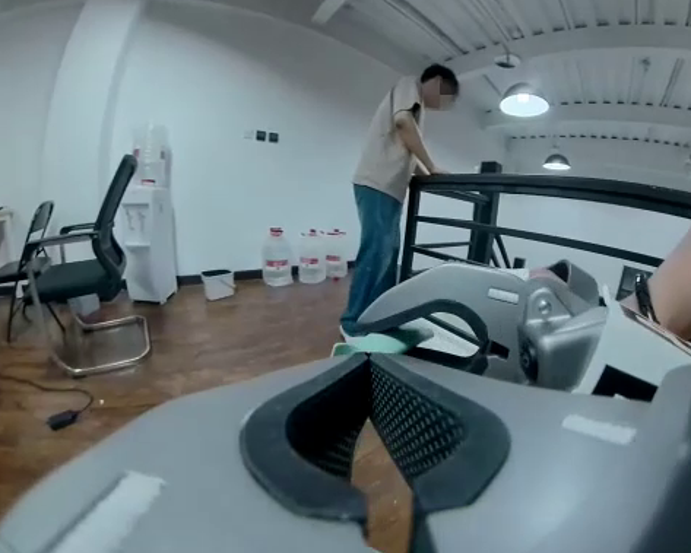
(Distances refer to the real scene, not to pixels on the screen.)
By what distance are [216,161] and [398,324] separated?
6.552ft

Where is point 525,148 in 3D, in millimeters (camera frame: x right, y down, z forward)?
(4364, -3060, 3811)

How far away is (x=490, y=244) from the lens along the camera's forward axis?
5.506ft

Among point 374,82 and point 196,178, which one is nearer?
point 196,178

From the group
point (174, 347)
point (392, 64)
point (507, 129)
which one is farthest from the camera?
point (507, 129)

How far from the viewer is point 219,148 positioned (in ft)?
4.908

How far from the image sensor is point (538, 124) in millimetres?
2740

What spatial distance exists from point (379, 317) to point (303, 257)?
1.916 metres

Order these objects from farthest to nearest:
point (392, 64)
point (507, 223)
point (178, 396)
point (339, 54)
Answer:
point (507, 223) → point (392, 64) → point (339, 54) → point (178, 396)

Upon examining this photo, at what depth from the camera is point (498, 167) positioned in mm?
1460

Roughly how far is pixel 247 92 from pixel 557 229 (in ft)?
20.020

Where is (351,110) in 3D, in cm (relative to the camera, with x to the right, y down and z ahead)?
(3.3, -172.8, 191.8)

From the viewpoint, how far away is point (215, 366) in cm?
92.8

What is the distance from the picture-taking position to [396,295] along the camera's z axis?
0.142 meters

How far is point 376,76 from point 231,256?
2.465 meters

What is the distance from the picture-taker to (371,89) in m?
1.927

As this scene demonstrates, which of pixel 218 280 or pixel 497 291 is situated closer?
pixel 497 291

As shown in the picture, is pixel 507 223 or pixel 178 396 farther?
pixel 507 223

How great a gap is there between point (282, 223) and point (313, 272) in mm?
541

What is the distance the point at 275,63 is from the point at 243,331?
2184 mm

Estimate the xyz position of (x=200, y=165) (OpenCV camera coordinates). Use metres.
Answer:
(-1.173, -0.850, 1.472)

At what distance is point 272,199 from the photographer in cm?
188.3

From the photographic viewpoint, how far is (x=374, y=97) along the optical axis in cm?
197.8
